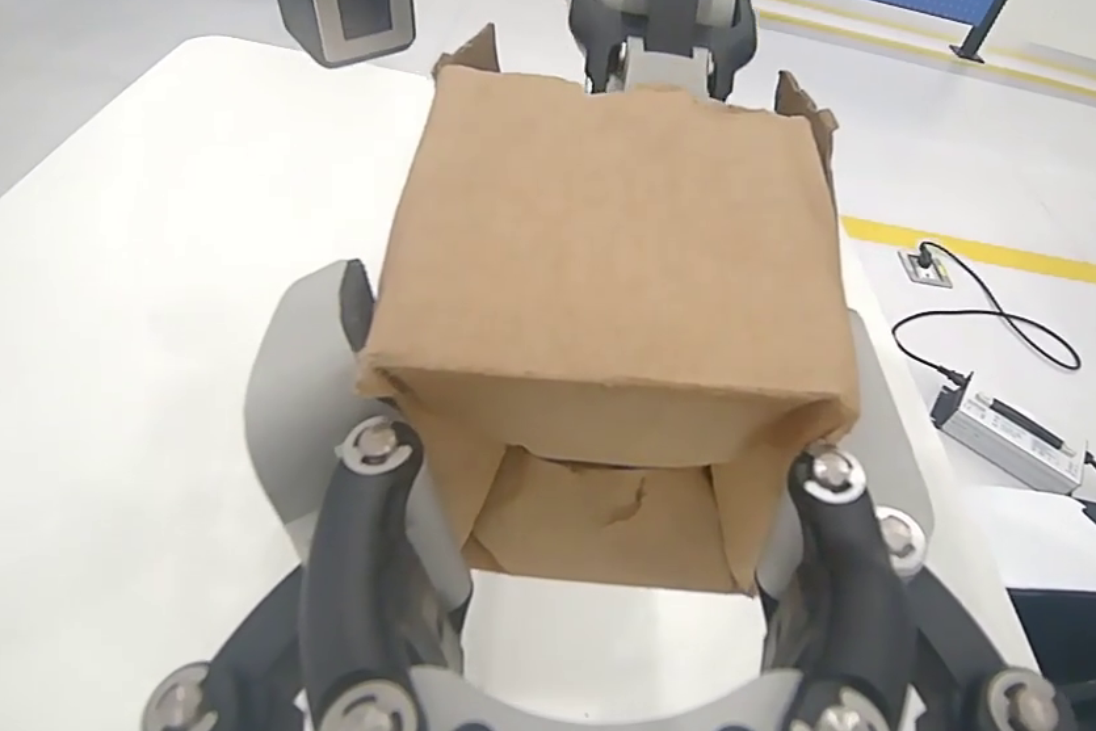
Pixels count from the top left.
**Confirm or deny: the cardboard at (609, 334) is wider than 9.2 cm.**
no

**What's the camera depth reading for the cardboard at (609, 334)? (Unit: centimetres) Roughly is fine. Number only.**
9

